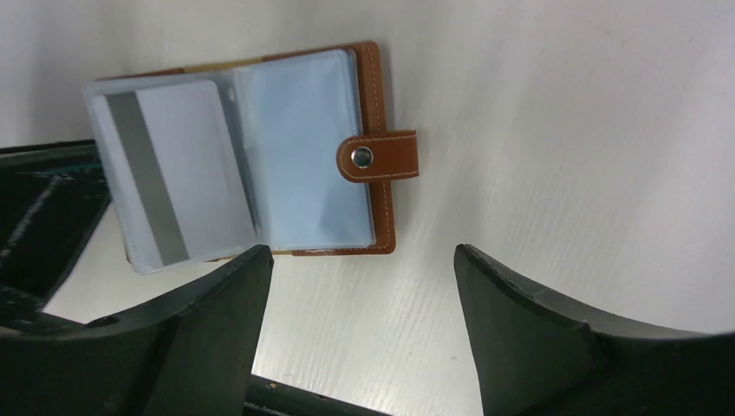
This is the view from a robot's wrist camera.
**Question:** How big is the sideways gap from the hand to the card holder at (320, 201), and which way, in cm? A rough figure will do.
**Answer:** 2 to the left

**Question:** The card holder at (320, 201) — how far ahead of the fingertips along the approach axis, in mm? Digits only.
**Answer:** 41

